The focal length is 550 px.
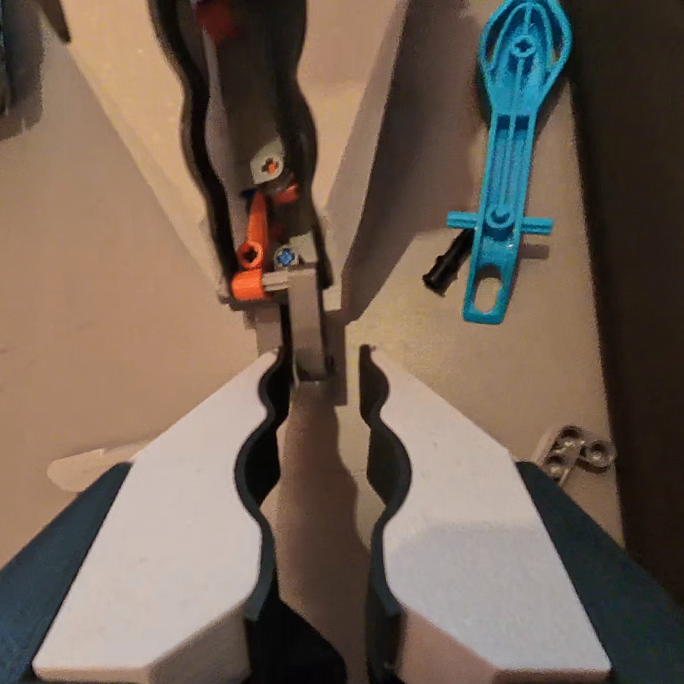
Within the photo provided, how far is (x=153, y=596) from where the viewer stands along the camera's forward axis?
0.218 ft

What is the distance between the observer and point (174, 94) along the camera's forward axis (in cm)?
12.6

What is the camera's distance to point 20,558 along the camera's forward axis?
71 millimetres

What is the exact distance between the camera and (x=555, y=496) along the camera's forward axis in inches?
3.37

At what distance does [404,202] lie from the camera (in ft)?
0.583

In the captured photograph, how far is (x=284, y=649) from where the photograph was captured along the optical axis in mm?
140

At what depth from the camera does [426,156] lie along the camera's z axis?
18.0 cm

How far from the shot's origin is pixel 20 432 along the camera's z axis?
0.180m

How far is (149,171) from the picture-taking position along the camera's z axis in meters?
0.136
